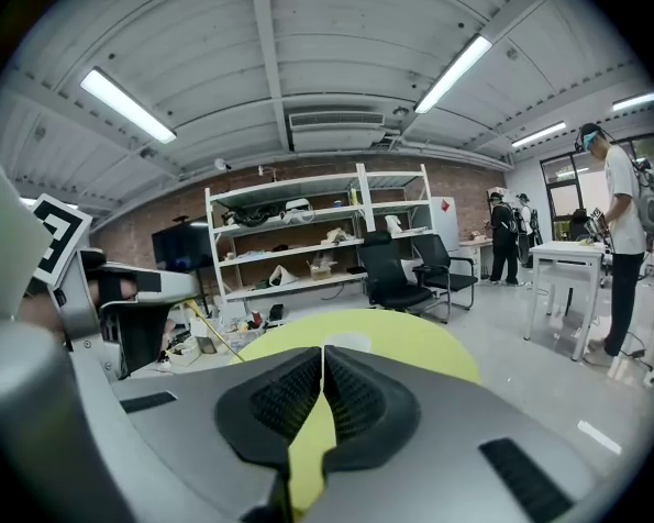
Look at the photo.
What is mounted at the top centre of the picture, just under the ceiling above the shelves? An air conditioner
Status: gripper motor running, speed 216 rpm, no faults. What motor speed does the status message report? 216 rpm
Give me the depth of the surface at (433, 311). approximately 2.1m
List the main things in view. Gripper jaws, round yellow-green surface, shelves, chairs, screen, white table, people, ceiling lights, air conditioner
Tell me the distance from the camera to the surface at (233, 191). approximately 2.0m
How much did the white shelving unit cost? I can't tell its price from the photo.
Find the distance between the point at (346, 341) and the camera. approximately 0.4m
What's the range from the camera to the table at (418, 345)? approximately 0.4m
